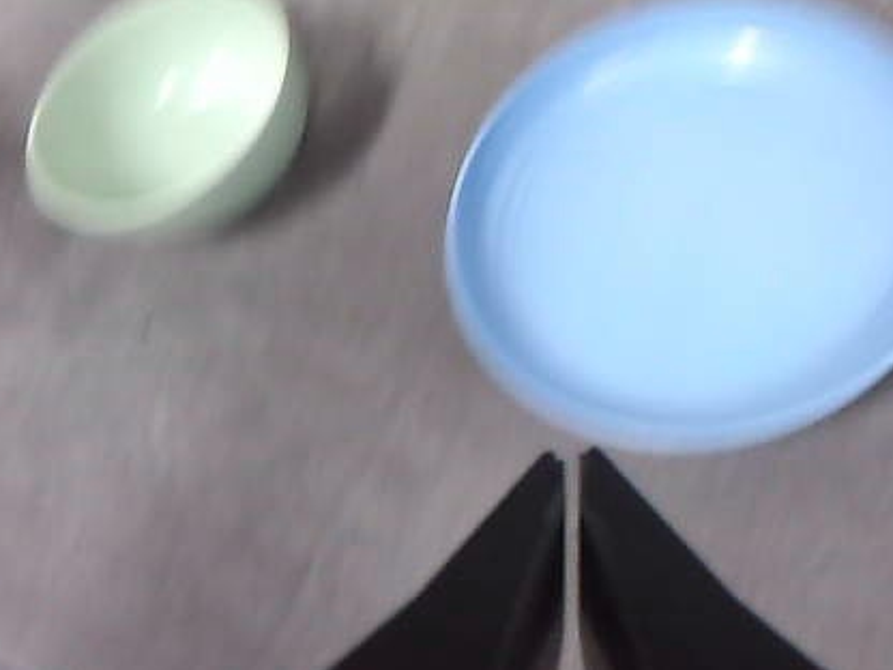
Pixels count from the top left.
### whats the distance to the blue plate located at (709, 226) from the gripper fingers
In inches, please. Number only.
10.9

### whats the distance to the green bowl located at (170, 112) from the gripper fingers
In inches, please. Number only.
17.5

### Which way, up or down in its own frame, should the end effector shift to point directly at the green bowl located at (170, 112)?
down

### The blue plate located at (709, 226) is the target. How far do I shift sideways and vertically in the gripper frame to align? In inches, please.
2.3 right / 2.4 down

